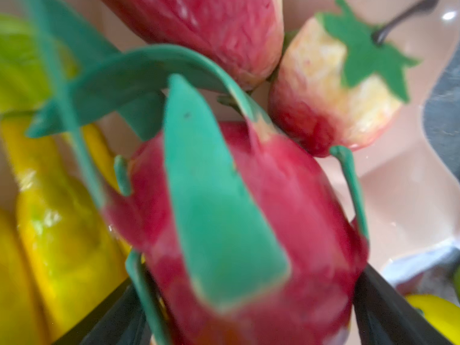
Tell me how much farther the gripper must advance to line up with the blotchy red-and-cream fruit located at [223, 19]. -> ~2.4 cm
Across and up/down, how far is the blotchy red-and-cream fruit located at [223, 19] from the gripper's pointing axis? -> left by 1.0 cm; up by 9.7 cm
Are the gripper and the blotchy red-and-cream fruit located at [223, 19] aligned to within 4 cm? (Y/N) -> N
